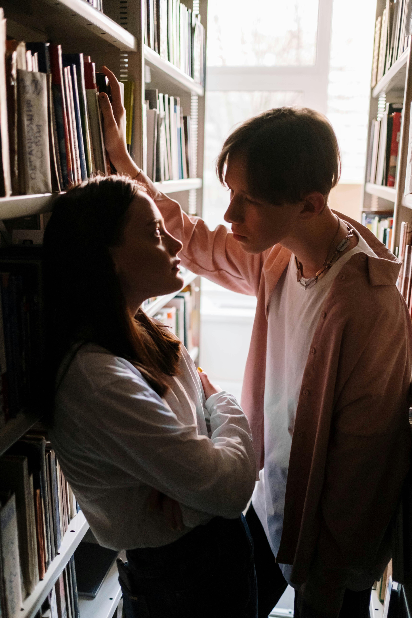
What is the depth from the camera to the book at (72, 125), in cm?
96.5
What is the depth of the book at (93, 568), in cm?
149.6
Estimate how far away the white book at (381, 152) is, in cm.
213.9
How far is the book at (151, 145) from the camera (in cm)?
165.3
